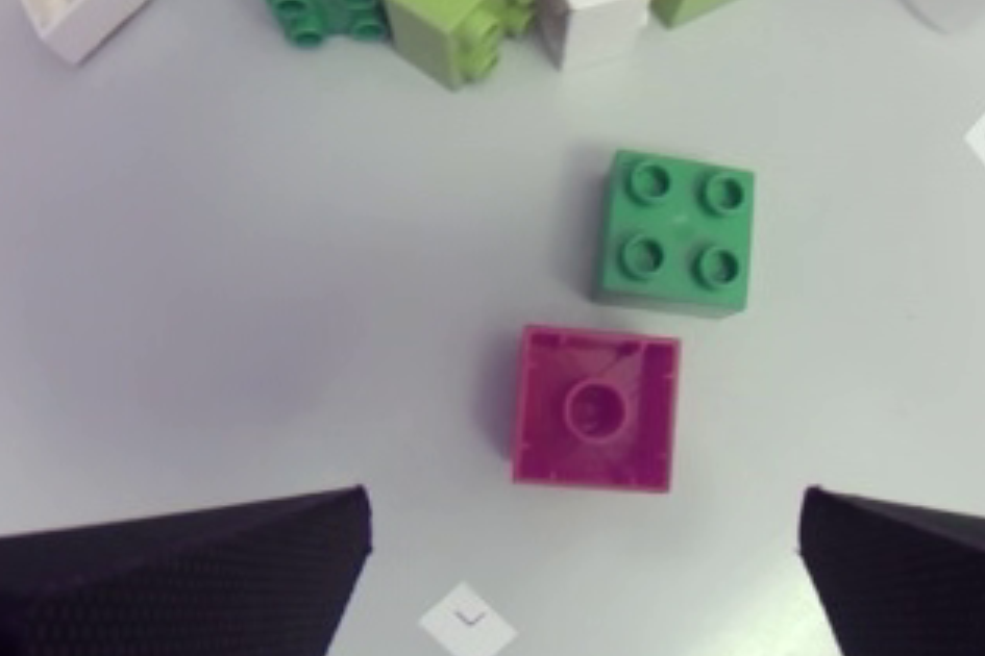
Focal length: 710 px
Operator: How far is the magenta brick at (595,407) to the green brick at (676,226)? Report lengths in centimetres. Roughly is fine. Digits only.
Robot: 4
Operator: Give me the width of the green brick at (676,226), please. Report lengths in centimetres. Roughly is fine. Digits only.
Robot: 3
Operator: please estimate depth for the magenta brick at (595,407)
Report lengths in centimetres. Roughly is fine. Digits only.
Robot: 15
